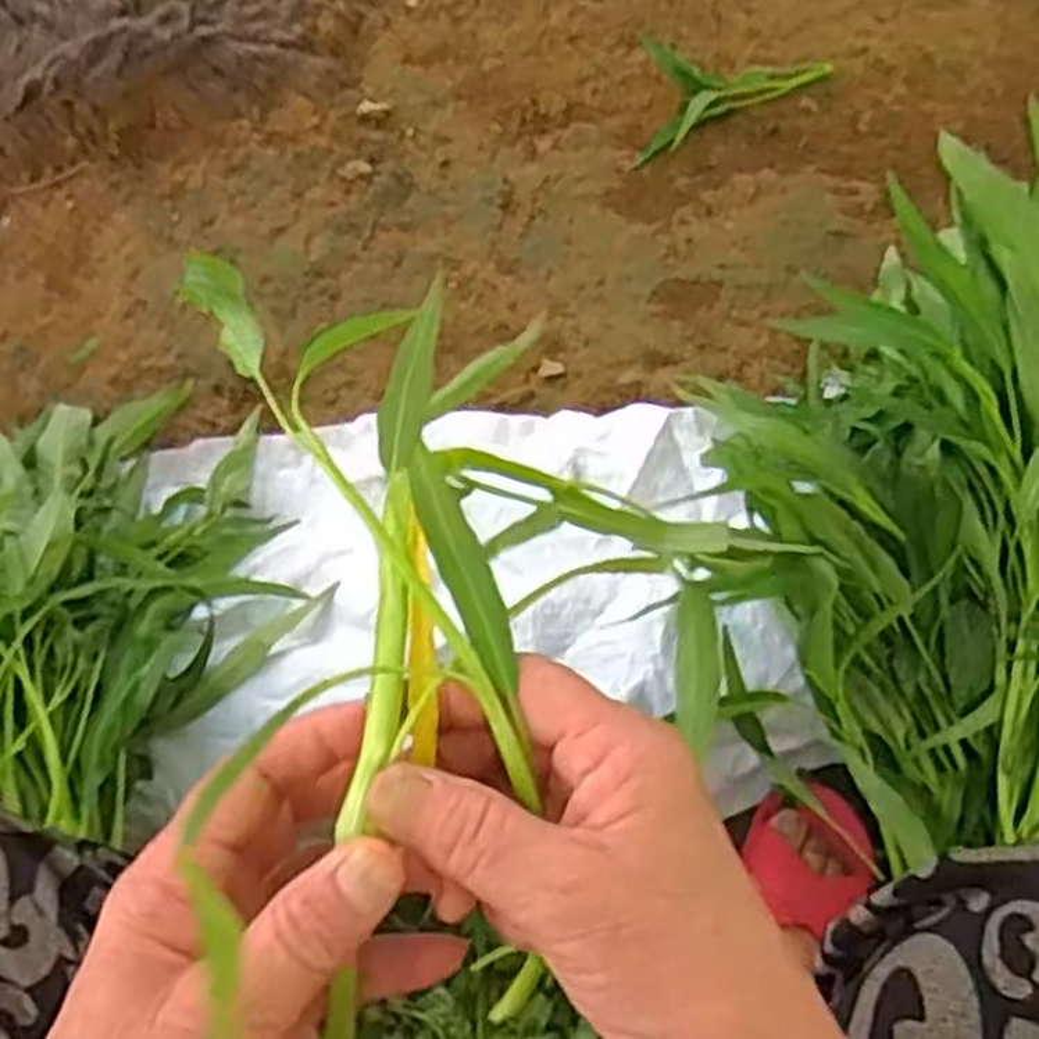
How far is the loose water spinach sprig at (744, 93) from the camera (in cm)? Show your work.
Edges: (658, 68), (833, 68)
Real span ≈ 17.6 cm
Span in pixels = 833 - 658 = 175 px
Focal length ≈ 1100 px
Depth = focal length · real span / span in pixels = 1100 · 17.6 / 175 = 110.6 cm
